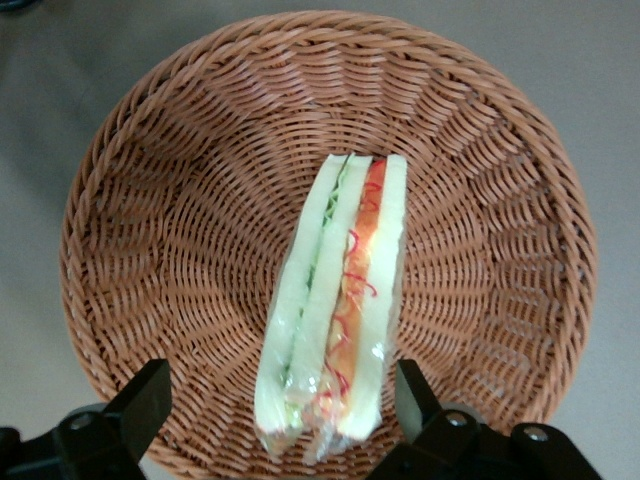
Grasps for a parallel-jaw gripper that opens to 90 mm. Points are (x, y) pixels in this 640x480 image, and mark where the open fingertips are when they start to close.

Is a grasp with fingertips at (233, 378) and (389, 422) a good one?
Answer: Yes

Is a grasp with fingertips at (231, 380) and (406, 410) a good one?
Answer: Yes

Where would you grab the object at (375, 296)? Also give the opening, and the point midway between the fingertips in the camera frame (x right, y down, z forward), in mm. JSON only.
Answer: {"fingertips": [[270, 273], [383, 424]], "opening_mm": 85, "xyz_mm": [2, 46, 168]}

